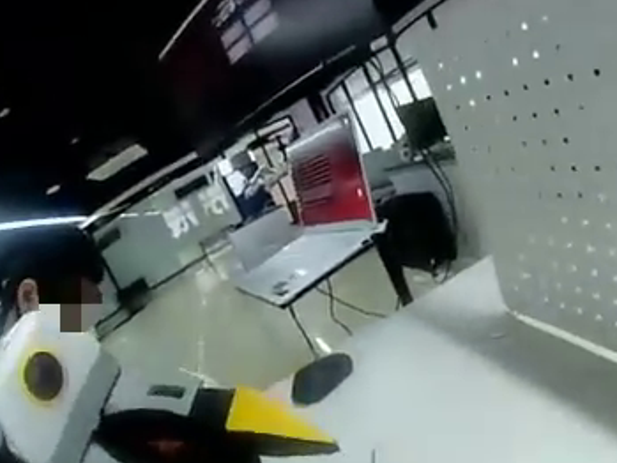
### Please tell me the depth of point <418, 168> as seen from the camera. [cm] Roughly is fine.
269 cm

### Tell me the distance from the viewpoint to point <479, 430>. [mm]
293 mm

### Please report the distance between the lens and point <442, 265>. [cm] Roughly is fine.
259 cm

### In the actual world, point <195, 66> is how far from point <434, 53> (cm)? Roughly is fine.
66 cm

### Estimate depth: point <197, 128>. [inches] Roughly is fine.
36 in

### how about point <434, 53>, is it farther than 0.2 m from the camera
yes

